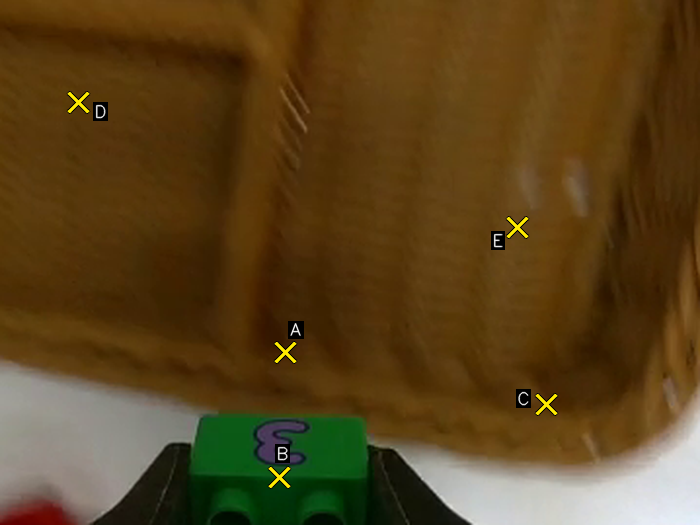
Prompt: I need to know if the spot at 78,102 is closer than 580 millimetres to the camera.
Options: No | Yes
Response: Yes

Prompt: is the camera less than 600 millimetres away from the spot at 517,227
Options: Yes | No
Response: Yes

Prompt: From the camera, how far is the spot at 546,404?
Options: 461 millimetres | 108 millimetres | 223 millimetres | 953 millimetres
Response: 223 millimetres

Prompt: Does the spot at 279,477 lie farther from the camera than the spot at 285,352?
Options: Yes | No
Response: No

